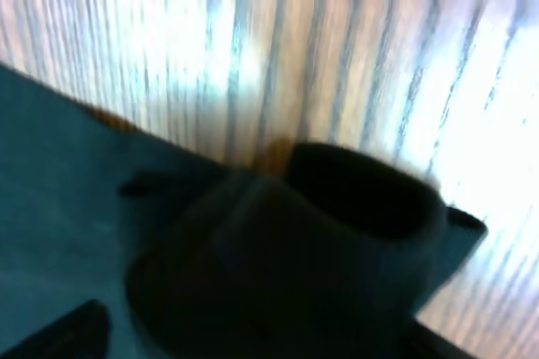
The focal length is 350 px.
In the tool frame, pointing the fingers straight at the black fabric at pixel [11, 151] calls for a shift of 8 cm left and 3 cm up.
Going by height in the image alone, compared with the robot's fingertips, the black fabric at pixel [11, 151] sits higher.
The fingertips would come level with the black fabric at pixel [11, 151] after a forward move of 4 cm.
